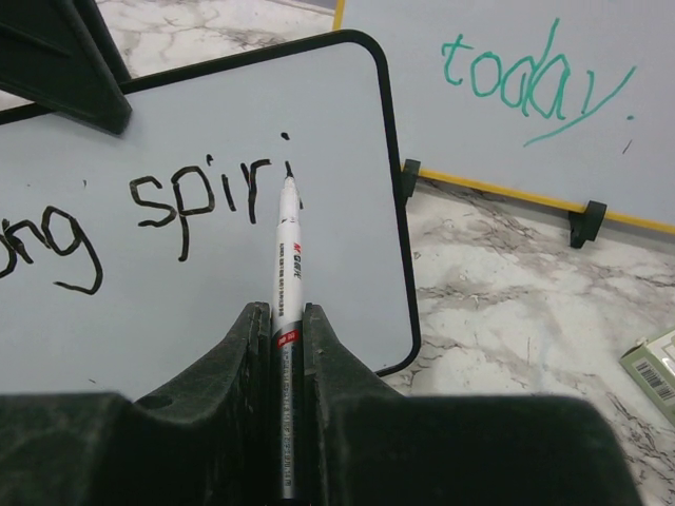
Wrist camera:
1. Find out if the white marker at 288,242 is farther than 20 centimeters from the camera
nope
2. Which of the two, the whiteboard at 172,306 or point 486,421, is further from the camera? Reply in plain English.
The whiteboard at 172,306 is more distant.
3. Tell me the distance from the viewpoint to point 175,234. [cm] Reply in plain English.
22.9 centimeters from the camera.
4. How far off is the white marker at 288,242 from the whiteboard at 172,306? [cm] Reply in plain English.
Roughly 11.8 centimeters in a straight line.
